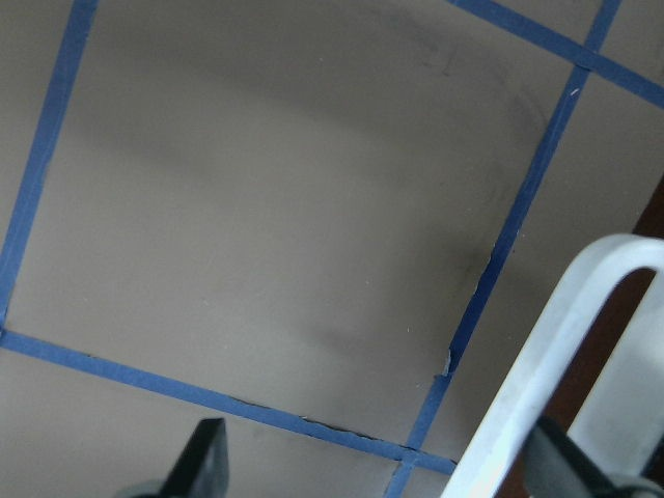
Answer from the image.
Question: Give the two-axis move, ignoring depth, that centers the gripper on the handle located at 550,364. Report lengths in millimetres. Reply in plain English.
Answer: 46 mm to the right and 31 mm up, then it's aligned.

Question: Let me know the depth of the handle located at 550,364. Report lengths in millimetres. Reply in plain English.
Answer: Estimated at 129 mm.

